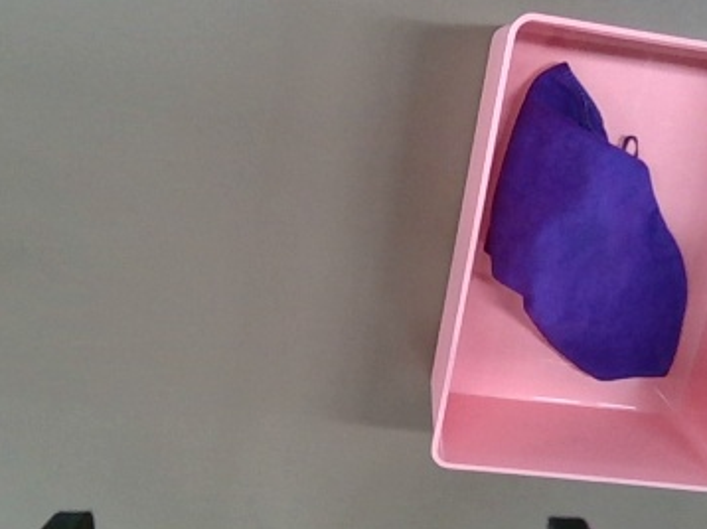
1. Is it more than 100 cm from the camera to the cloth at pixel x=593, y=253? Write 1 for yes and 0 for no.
0
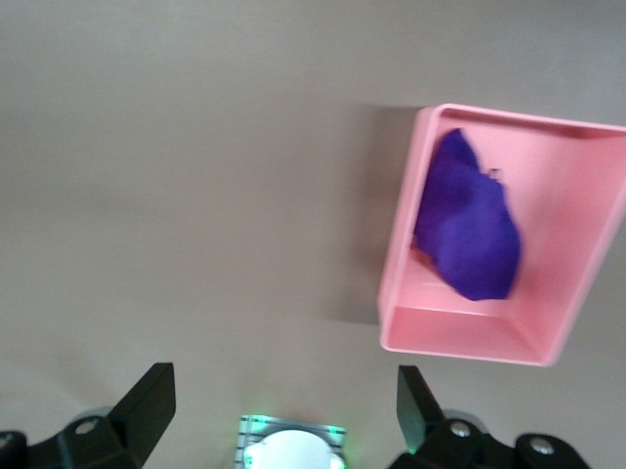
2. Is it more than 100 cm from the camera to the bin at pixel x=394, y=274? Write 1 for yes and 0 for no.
0
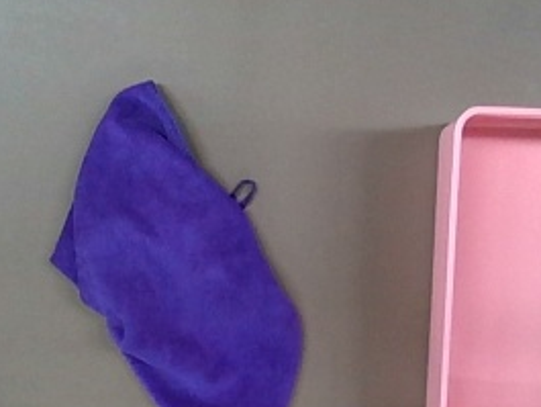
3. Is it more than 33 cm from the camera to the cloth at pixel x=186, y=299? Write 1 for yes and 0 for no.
1
